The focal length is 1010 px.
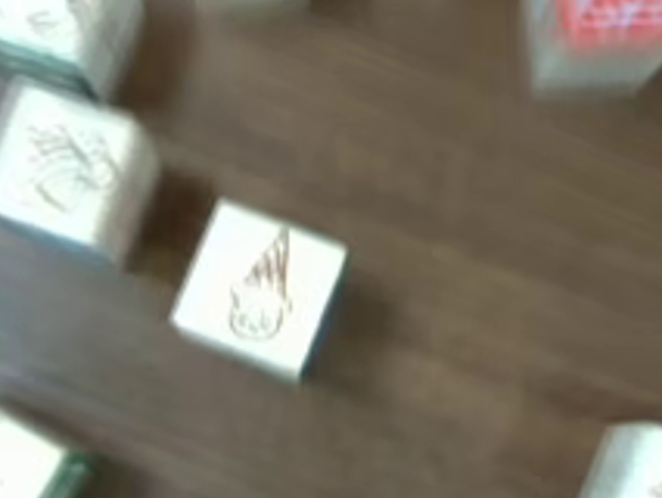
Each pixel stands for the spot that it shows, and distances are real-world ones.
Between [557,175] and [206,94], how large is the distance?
0.093 m

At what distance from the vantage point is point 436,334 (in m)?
0.251

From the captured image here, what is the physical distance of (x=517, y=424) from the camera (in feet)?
0.810

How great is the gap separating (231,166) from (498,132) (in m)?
0.069

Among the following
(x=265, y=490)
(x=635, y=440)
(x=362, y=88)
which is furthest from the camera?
(x=362, y=88)

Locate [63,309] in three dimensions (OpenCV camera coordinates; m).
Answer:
(-0.066, 0.015, 0.250)

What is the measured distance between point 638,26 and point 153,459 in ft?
0.505

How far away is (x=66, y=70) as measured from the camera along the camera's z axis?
0.779ft

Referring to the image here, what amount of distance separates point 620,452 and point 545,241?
0.187 feet

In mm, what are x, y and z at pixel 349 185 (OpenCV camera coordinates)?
(5, -16, 259)

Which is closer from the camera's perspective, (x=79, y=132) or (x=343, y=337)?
(x=79, y=132)

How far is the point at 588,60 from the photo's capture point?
0.249m

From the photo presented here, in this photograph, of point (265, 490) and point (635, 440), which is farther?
point (265, 490)

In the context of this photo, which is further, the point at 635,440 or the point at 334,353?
the point at 334,353

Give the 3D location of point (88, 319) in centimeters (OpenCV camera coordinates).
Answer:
(-6.0, 1.8, 25.0)

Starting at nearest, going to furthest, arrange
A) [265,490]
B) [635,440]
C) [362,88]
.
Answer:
[635,440] < [265,490] < [362,88]

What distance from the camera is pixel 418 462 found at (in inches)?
9.62

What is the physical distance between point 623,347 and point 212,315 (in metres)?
0.104

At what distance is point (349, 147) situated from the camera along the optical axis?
26.1cm

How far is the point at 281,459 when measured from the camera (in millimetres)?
244

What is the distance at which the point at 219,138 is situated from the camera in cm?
26.1

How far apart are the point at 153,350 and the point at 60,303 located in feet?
0.086

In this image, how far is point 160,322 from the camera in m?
0.250
